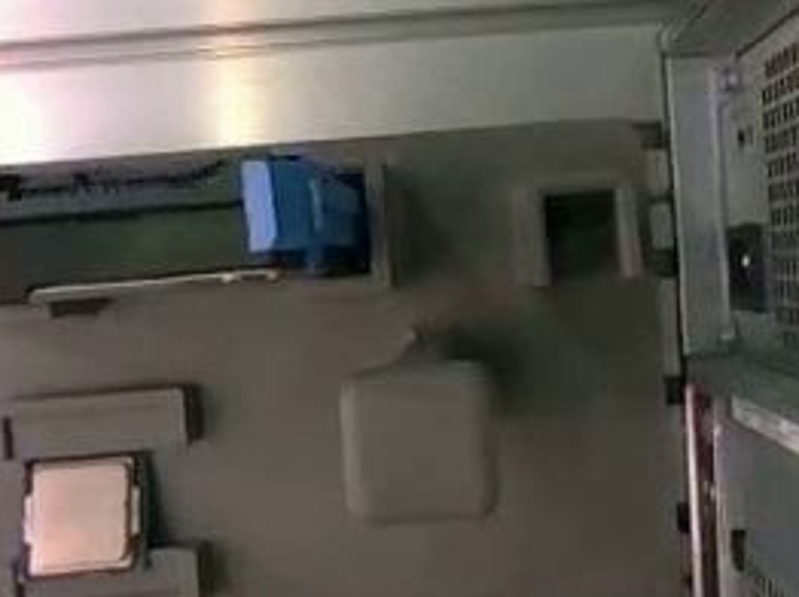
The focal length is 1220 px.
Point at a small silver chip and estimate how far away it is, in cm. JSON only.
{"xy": [86, 501], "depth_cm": 35.7}
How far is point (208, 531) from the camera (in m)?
0.36
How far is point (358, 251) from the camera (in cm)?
33.0
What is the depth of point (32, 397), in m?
0.36
